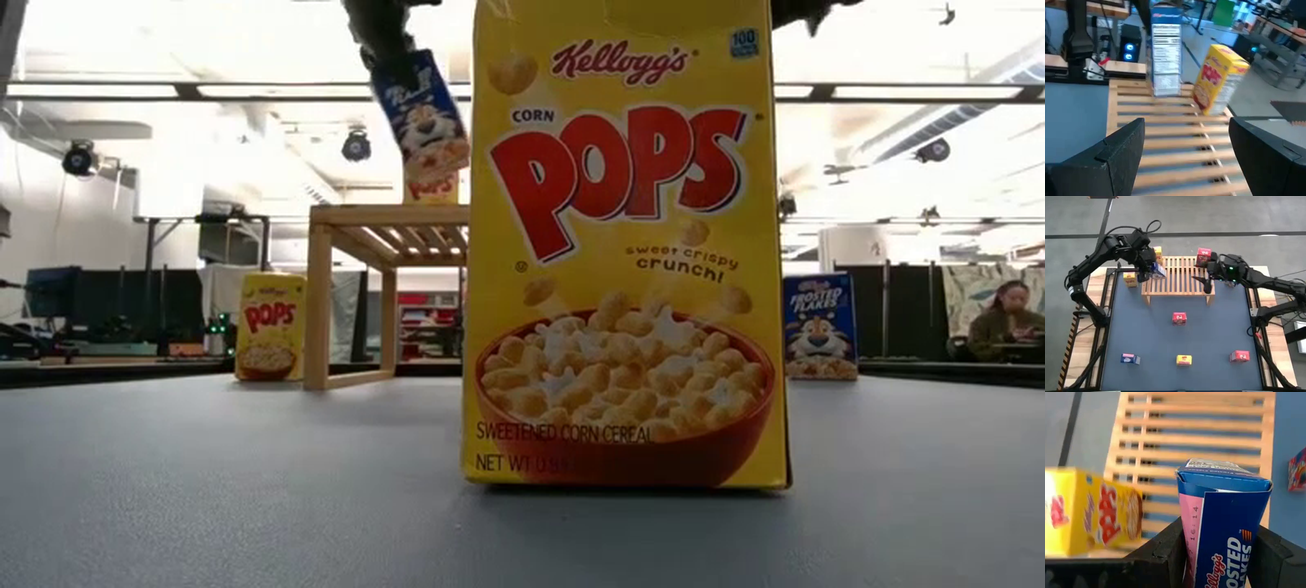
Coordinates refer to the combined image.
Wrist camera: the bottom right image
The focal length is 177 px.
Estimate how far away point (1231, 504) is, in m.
0.07
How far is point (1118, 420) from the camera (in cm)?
28.6
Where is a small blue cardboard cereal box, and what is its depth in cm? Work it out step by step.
Pixel: (1223, 534)
Endpoints: (1182, 523), (1259, 523)
Size in pixels = 1259 - 1182 = 77 px
True size: about 3.1 cm
Depth = focal length * true size / size in pixels = 177 * 3.1 / 77 = 7.1 cm
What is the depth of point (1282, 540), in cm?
7.1
